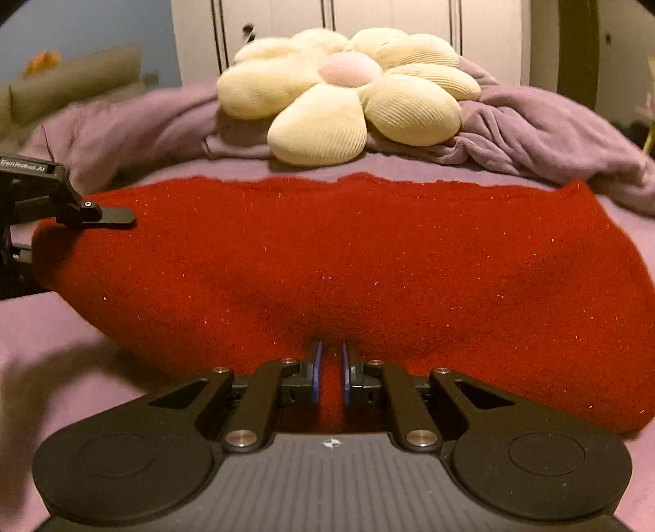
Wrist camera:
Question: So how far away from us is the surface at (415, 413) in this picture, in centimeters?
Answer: 6.7 cm

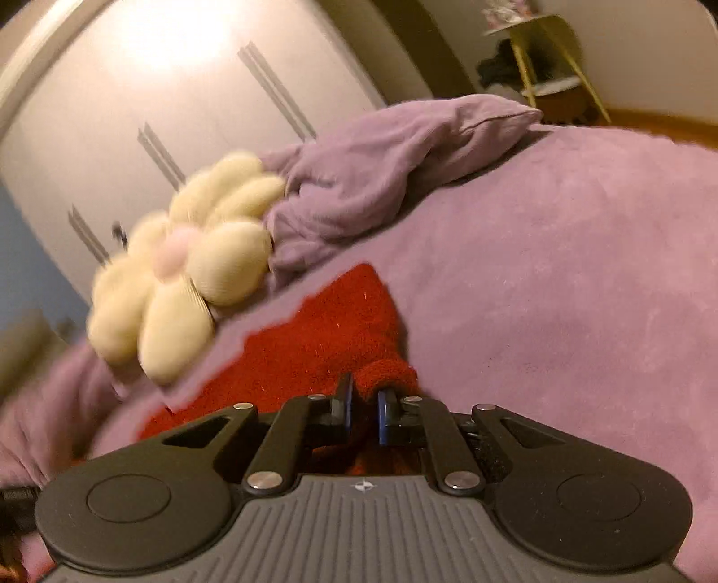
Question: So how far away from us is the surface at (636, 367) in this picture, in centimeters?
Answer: 11.6 cm

